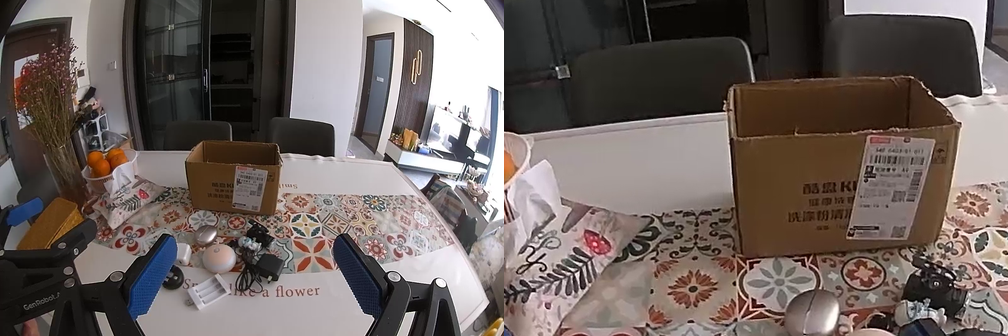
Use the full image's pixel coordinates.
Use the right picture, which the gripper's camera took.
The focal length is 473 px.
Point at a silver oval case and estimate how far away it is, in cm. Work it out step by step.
Pixel: (812, 317)
Edges: (784, 311), (837, 324)
Apparent span = sqrt((837 - 784)**2 + (324 - 311)**2) = 55 px
True span ~ 5.1 cm
Depth = focal length * true span / apparent span = 473 * 5.1 / 55 = 43.9 cm
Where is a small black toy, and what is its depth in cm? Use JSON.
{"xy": [938, 286], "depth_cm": 42.0}
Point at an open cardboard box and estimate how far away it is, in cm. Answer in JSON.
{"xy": [841, 168], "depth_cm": 45.5}
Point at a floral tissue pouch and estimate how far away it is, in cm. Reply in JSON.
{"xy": [550, 260], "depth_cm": 47.6}
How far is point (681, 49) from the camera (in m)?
0.90
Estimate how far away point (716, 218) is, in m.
0.61
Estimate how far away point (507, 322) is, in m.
0.44
